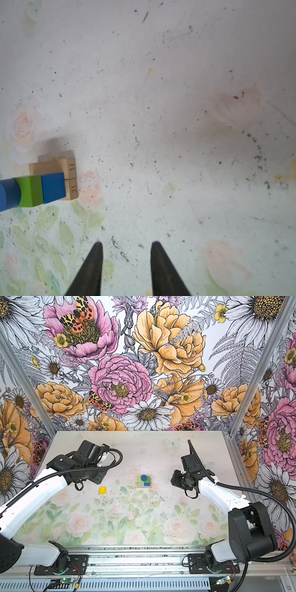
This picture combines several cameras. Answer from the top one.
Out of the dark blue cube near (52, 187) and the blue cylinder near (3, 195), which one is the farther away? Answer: The dark blue cube is deeper.
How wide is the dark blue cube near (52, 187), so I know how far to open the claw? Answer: Close to 2.7 cm.
